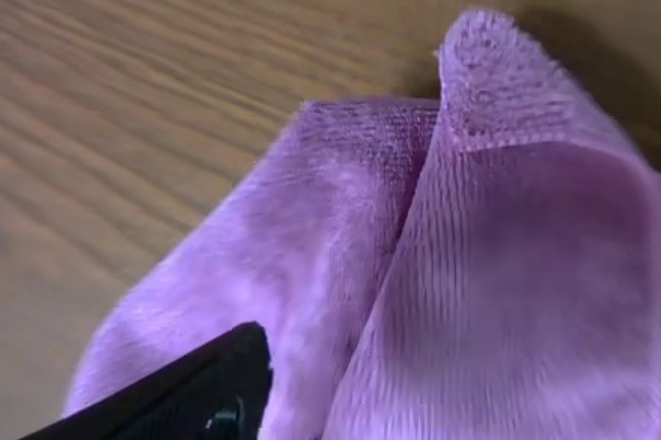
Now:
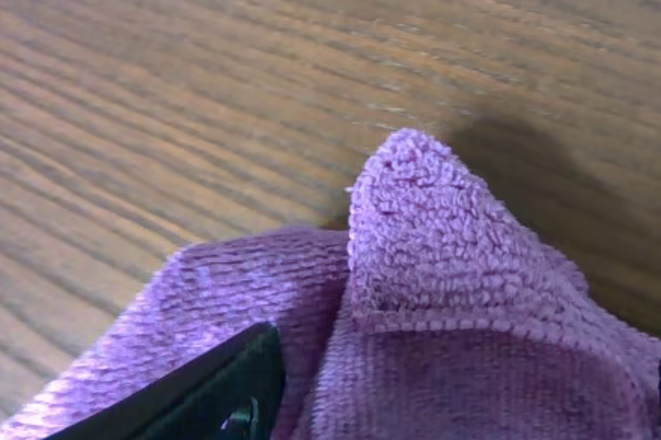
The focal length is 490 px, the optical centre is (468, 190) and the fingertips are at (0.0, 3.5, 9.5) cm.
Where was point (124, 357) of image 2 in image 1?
[276, 174]
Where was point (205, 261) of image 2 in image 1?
[328, 107]
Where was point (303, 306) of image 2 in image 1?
[398, 145]
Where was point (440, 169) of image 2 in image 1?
[507, 35]
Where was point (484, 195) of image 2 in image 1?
[542, 53]
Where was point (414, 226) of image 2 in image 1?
[492, 74]
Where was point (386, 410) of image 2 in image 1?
[472, 213]
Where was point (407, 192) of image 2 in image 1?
[483, 51]
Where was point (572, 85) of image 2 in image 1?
out of view
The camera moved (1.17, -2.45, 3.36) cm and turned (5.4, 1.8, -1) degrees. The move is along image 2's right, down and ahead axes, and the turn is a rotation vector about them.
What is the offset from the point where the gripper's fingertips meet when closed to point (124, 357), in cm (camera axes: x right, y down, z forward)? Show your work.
In image 1: (276, 174)
Lens distortion: small
With the camera's turn undone = (276, 174) rotated by (-5.4, -1.8, 1) degrees = (258, 217)
Parallax in y = 217 - 357 = -140 px
Pixels from centre = 217 - 190 = 27 px
Depth = (focal length * move down - pixels from centre * move ahead) / parallax = (490 * (-2.45) - 27 * 3.36) / (-140) = (-1200.5 - 90.72) / (-140) = -1291.22 / (-140) = 9.2 cm
Right of the camera = (x - centre x) * depth / focal length = (124 - 468) * 9.2 / 490 = -6.5 cm
Down from the camera = (y - centre y) * depth / focal length = (357 - 190) * 9.2 / 490 = 3.1 cm
From the fingertips = (right, down, depth) - fingertips = (-6.5, 3.1, 9.2) - (0.0, 3.5, 9.5) = (-6.5, -0.4, -0.3) cm
Is that point where the fingertips would close? no
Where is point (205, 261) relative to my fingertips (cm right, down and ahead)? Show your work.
In image 1: (328, 107)
Lens distortion: small
With the camera's turn undone = (328, 107) rotated by (-5.4, -1.8, 1) degrees = (314, 151)
Parallax in y = 151 - 261 = -110 px
Pixels from centre = 151 - 190 = -39 px
Depth = (focal length * move down - pixels from centre * move ahead) / parallax = (490 * (-2.45) - (-39) * 3.36) / (-110) = (-1200.5 - (-131.04)) / (-110) = -1069.46 / (-110) = 9.7 cm
Right of the camera = (x - centre x) * depth / focal length = (205 - 468) * 9.7 / 490 = -5.2 cm
Down from the camera = (y - centre y) * depth / focal length = (261 - 190) * 9.7 / 490 = 1.4 cm
From the fingertips = (right, down, depth) - fingertips = (-5.2, 1.4, 9.7) - (0.0, 3.5, 9.5) = (-5.2, -2.1, 0.2) cm
Is that point where the fingertips would close? no
